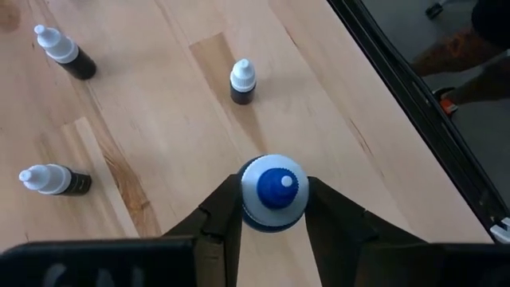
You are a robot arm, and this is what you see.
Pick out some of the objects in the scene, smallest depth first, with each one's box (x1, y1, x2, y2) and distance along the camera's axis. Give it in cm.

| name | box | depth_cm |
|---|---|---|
| black bottle with white cap | [19, 164, 92, 195] | 14.4 |
| black bottle with white cap | [34, 25, 96, 80] | 16.6 |
| black bottle with white cap | [230, 59, 257, 104] | 16.8 |

